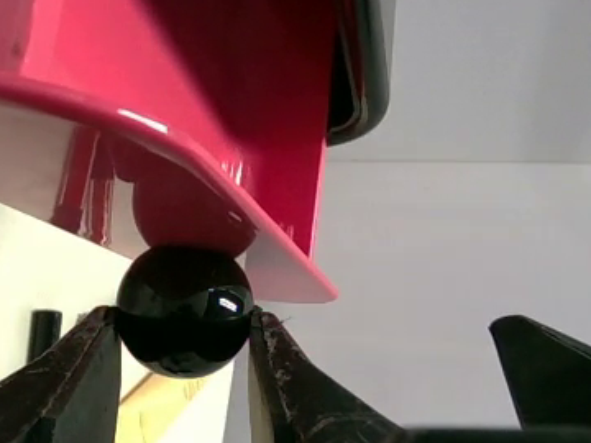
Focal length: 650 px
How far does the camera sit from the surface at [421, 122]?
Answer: approximately 0.794 meters
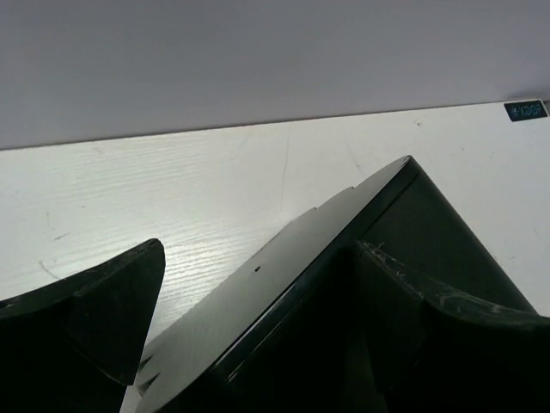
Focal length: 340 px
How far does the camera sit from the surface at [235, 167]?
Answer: approximately 0.348 meters
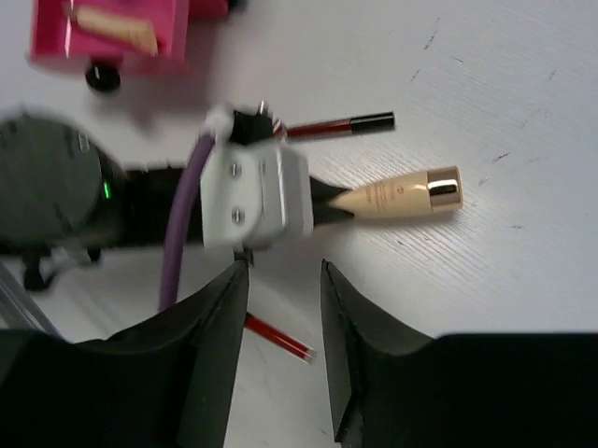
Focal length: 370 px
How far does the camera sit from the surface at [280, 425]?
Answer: approximately 0.322 meters
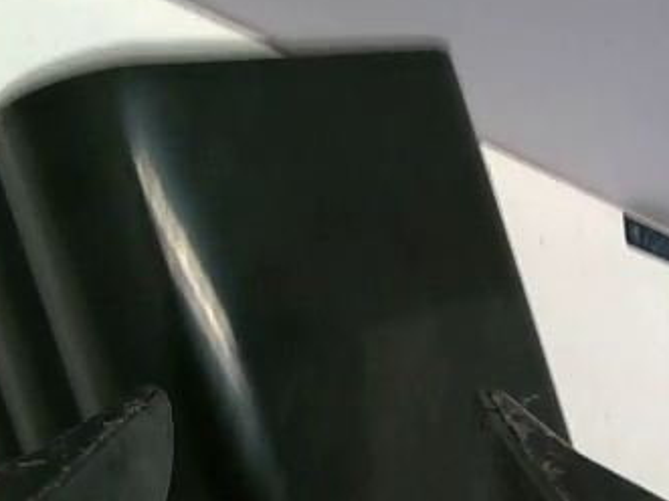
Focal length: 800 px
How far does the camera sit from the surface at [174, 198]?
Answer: approximately 0.227 meters
